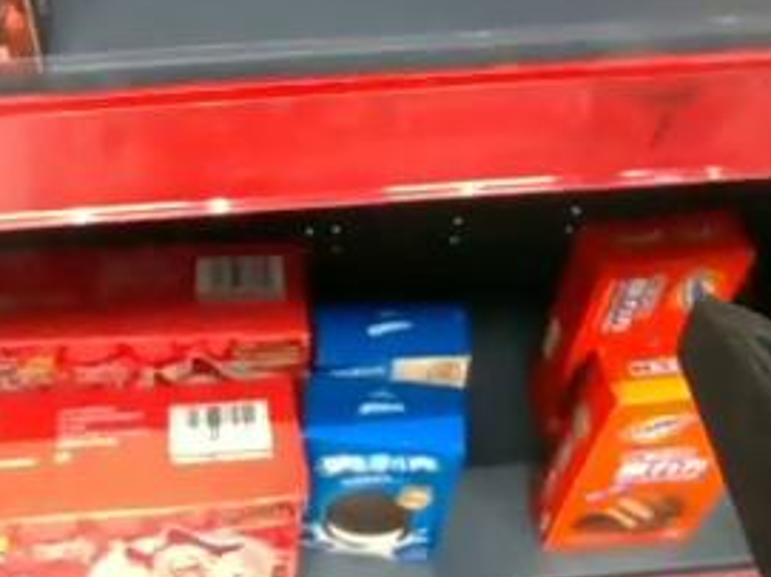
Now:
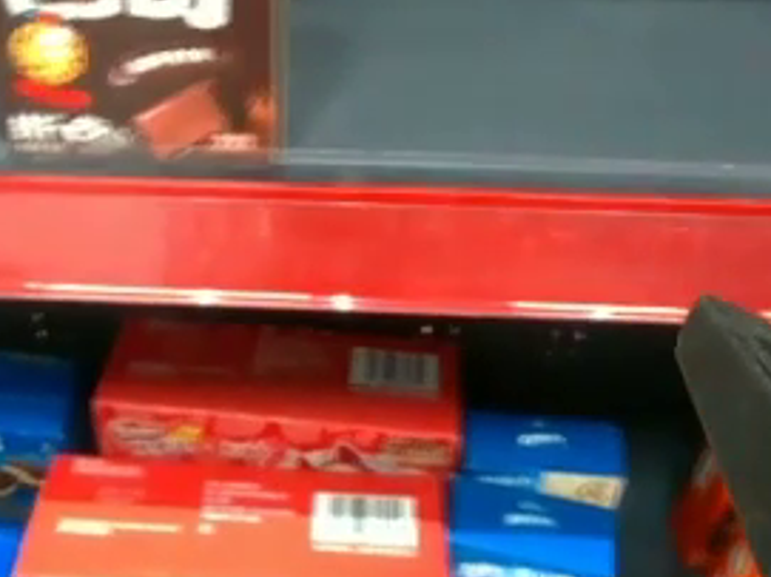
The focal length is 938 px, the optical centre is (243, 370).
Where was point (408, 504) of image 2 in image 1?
[261, 407]
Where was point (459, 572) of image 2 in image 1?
[320, 467]
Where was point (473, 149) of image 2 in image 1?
[246, 39]
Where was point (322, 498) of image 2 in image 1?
[177, 412]
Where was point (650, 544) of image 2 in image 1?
[503, 416]
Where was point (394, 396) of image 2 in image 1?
[241, 302]
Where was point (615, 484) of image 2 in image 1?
[463, 362]
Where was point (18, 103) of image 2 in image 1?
out of view
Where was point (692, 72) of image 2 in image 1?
out of view
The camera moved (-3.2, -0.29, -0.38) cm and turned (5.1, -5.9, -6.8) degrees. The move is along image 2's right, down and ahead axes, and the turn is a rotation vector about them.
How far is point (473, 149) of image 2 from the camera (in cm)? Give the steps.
In image 1: (246, 39)
Lens distortion: small
With the camera's turn undone = (246, 39) rotated by (-5.1, 5.9, 6.8) degrees = (375, 136)
Disparity in x = 375 - 473 = -98 px
Pixels from centre = 375 - 243 = 132 px
Depth = (focal length · move right - pixels from centre · move ahead) / disparity = (938 · (-3.2) - 132 · (-0.38)) / (-98) = (-3001.6 - (-50.16)) / (-98) = -2951.44 / (-98) = 30.1 cm
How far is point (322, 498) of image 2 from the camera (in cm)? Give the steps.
In image 1: (177, 412)
Lens distortion: small
With the camera's turn undone = (177, 412) rotated by (-5.1, 5.9, 6.8) degrees = (264, 493)
Disparity in x = 264 - 322 = -58 px
Pixels from centre = 264 - 243 = 21 px
Depth = (focal length · move right - pixels from centre · move ahead) / disparity = (938 · (-3.2) - 21 · (-0.38)) / (-58) = (-3001.6 - (-7.98)) / (-58) = -2993.62 / (-58) = 51.6 cm
